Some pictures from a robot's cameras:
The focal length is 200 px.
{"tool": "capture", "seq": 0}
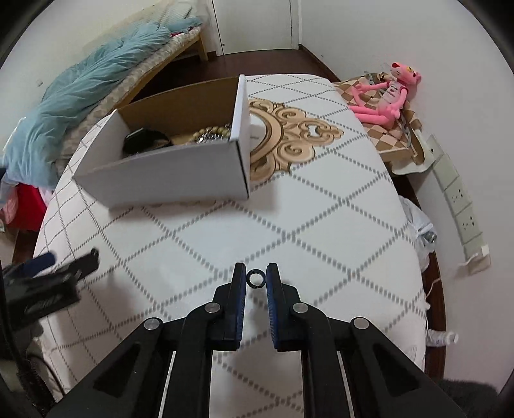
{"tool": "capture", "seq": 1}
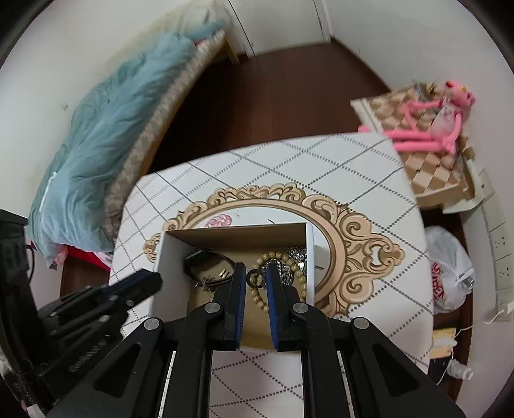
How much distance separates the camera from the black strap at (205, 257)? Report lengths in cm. 25.2
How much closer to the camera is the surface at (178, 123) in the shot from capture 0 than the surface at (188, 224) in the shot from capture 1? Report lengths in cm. 9.2
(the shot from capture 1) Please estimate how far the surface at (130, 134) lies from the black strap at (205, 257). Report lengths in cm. 54.0
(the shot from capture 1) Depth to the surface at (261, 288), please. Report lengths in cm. 23.3
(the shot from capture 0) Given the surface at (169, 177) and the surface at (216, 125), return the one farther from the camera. surface at (216, 125)
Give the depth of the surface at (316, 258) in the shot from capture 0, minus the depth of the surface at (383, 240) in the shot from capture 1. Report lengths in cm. -5.6
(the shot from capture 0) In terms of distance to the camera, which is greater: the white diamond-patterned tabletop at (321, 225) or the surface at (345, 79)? surface at (345, 79)
